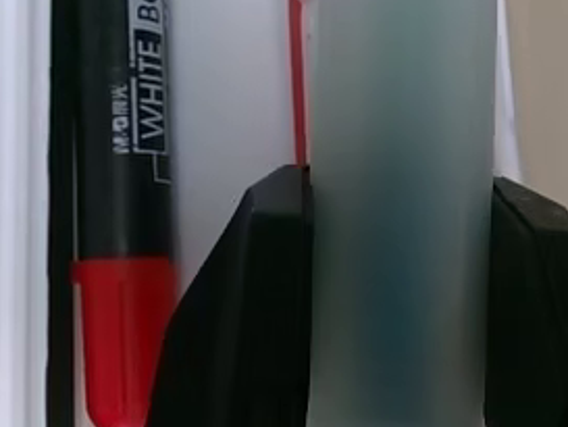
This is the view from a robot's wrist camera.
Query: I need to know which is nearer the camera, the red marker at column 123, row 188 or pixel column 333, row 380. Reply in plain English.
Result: Between pixel column 333, row 380 and the red marker at column 123, row 188, the nearer to the camera turns out to be pixel column 333, row 380.
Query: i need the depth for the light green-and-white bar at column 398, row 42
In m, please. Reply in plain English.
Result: The light green-and-white bar at column 398, row 42 has a depth from the camera of 0.107 m.
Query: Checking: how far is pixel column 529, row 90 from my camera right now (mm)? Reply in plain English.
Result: From the viewpoint of this photo, pixel column 529, row 90 is 150 mm away.
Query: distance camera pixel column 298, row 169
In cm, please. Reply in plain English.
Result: In camera coordinates, pixel column 298, row 169 has a depth of 11.5 cm.
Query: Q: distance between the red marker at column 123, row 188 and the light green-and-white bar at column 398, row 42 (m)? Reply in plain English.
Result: The actual distance between the red marker at column 123, row 188 and the light green-and-white bar at column 398, row 42 is close to 0.065 m.
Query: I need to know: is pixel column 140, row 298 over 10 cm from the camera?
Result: Yep.
